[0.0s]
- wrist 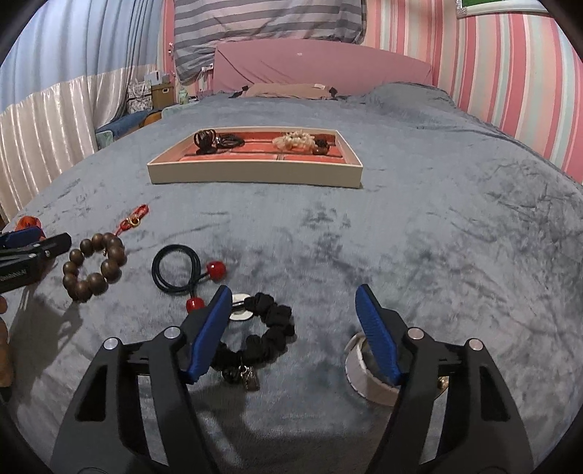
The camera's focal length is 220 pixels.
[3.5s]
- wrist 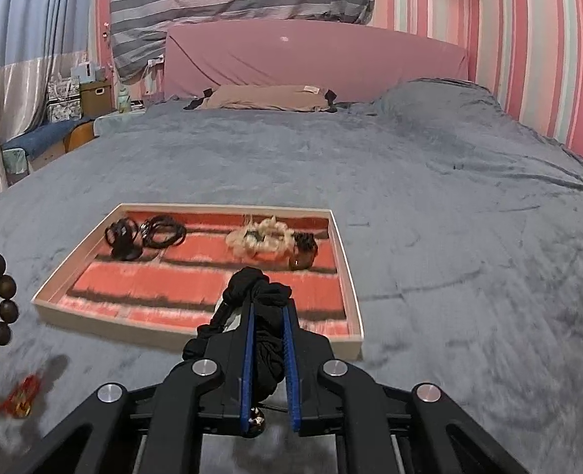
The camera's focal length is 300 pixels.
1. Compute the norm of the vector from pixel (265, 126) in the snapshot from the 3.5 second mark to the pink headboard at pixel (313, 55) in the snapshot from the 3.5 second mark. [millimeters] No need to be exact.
923mm.
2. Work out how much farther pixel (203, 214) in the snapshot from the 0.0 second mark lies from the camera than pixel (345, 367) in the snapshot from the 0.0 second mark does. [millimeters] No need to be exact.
123mm.
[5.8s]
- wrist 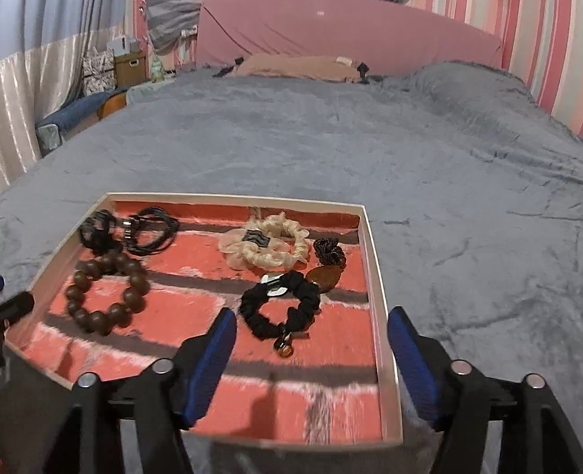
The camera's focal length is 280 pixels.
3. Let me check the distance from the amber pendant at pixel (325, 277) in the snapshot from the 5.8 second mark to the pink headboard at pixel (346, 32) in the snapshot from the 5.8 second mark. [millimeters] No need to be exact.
1663mm.
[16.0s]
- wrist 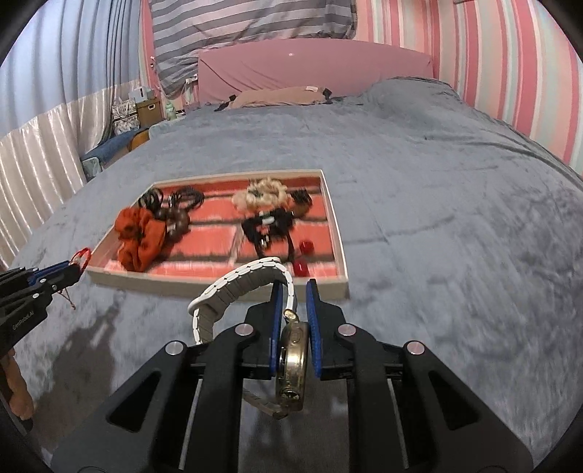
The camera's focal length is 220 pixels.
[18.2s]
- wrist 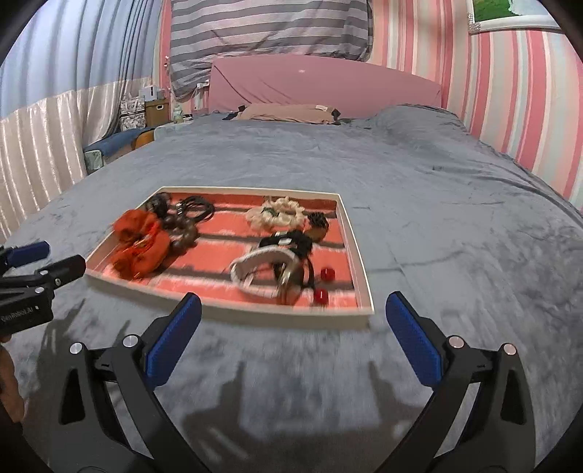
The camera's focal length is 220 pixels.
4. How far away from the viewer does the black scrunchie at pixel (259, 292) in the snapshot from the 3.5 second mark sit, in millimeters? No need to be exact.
125mm.
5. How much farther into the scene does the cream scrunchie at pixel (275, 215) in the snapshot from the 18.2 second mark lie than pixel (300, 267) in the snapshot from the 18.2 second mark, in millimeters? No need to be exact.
94mm.
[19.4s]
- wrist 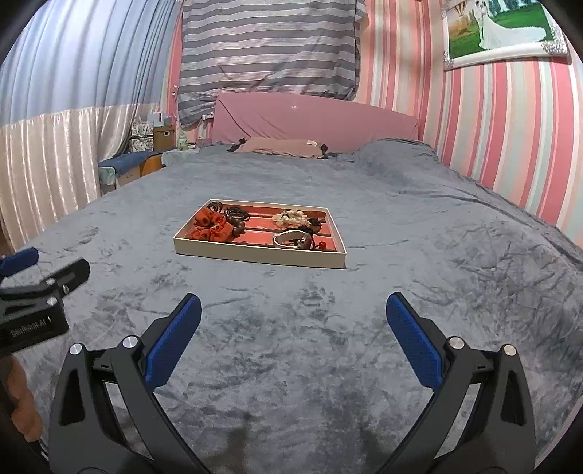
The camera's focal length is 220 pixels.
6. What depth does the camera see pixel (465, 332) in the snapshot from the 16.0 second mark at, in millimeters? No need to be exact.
157mm.
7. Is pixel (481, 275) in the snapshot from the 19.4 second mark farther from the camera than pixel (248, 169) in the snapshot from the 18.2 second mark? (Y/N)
N.
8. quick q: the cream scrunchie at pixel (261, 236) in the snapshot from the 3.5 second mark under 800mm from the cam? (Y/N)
Y.
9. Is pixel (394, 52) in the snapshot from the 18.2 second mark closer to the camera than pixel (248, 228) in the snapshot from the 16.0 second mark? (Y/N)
N.
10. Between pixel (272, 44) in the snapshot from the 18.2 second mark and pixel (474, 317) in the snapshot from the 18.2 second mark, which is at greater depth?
Pixel (272, 44) in the snapshot from the 18.2 second mark.
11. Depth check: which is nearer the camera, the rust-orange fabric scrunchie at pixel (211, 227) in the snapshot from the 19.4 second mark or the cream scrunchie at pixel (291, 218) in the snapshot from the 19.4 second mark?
The rust-orange fabric scrunchie.
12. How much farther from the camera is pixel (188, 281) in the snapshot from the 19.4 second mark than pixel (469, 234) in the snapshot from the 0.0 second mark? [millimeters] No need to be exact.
102mm.
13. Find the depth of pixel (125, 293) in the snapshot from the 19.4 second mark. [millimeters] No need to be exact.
285mm.
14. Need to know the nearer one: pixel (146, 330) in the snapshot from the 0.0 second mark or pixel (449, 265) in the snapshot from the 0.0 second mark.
Pixel (146, 330) in the snapshot from the 0.0 second mark.
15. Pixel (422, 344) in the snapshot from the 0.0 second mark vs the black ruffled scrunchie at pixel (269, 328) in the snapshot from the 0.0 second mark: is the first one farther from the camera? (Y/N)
N.
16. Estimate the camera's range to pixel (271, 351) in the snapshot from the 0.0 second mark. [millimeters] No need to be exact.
126mm.
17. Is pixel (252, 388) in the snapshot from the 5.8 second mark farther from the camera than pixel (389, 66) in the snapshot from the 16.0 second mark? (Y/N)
N.
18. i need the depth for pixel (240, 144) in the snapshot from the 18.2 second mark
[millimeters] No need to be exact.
769mm.
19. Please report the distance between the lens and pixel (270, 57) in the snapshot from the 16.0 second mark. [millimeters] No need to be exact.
1394mm.
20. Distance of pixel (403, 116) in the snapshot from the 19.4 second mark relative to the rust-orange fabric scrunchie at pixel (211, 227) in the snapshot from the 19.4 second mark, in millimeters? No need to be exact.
2176mm.
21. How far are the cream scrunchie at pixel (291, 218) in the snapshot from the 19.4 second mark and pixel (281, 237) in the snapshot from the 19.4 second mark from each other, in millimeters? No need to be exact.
129mm.
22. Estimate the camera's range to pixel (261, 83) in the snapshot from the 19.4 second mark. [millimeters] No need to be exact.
1792mm.
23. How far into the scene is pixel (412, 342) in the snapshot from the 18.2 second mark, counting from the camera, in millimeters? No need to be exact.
79mm.
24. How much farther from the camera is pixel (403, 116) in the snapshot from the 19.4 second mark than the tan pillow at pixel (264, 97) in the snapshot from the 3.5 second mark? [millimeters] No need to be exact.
254mm.
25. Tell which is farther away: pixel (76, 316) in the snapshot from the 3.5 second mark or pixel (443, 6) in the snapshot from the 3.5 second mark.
Pixel (443, 6) in the snapshot from the 3.5 second mark.
